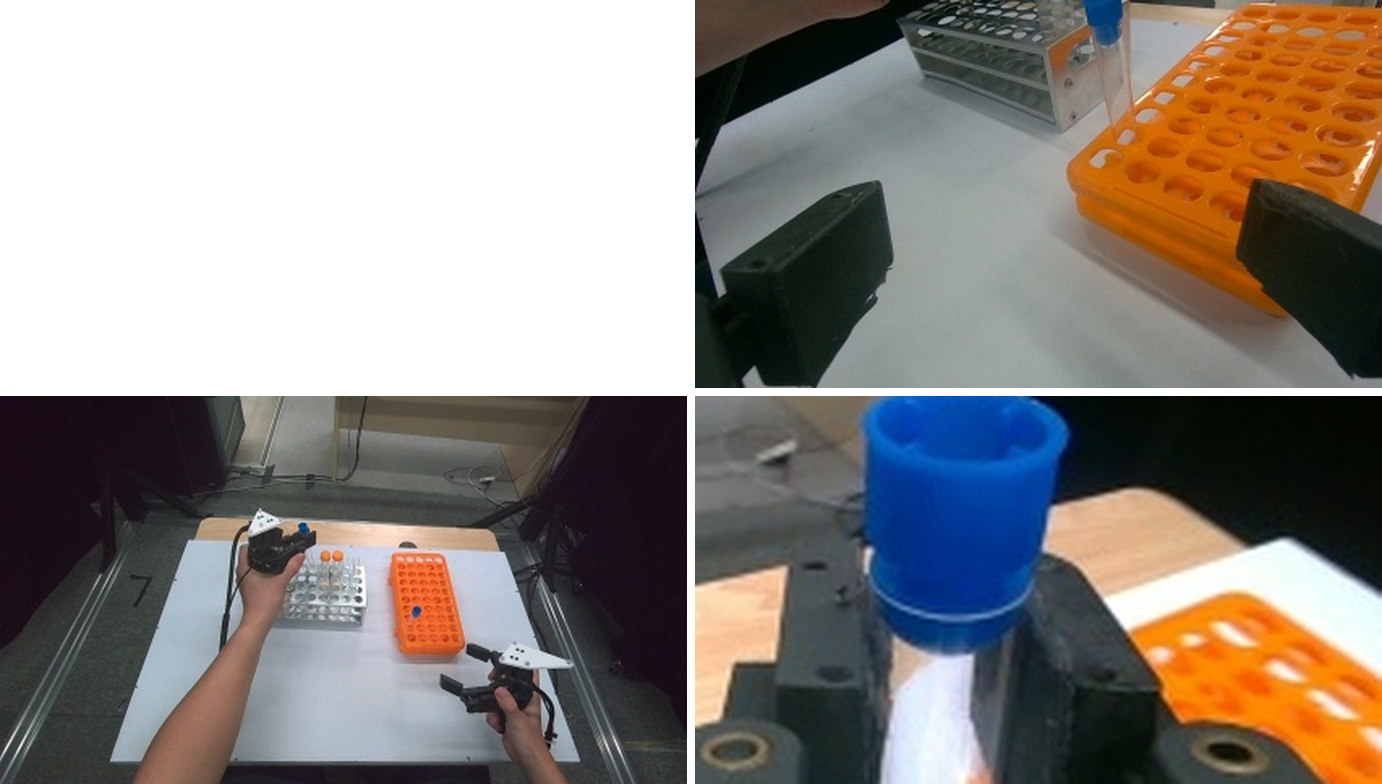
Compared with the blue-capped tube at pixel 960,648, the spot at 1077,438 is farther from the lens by 55 in.
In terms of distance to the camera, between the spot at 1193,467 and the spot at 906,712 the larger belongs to the spot at 1193,467.
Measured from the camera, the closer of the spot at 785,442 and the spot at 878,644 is the spot at 878,644.
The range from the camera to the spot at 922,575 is 3 in.
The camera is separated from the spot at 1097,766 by 3 in.
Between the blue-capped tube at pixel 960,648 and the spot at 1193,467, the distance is 53 in.
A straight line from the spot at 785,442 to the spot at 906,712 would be 79 in long.
